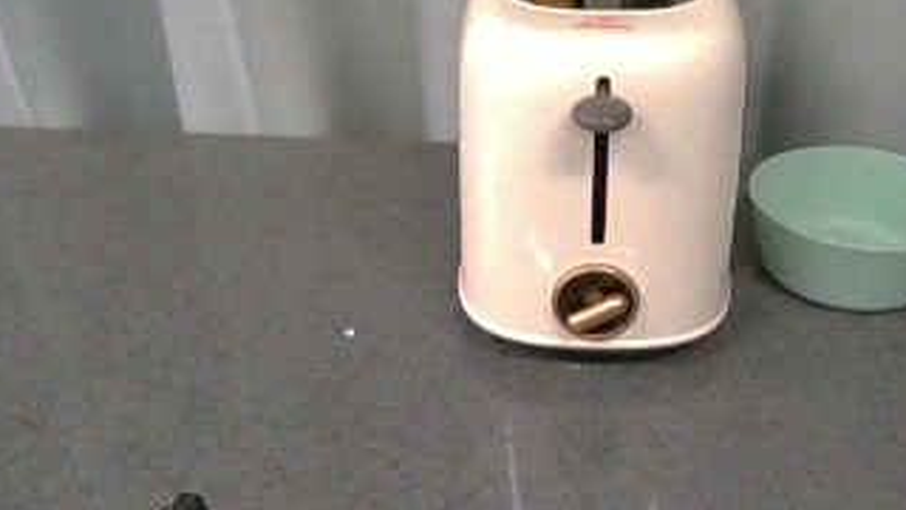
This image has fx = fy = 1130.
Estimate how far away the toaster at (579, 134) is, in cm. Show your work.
Real span ~ 12.4 cm
Opposite edges: (460, 134), (740, 134)
Span in the image = 740 - 460 = 280 px
Distance from the camera = focal length * real span / span in the image = 1130 * 12.4 / 280 = 50.0 cm
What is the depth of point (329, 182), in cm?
72.7
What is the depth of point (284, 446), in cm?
49.6
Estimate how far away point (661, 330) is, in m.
0.53
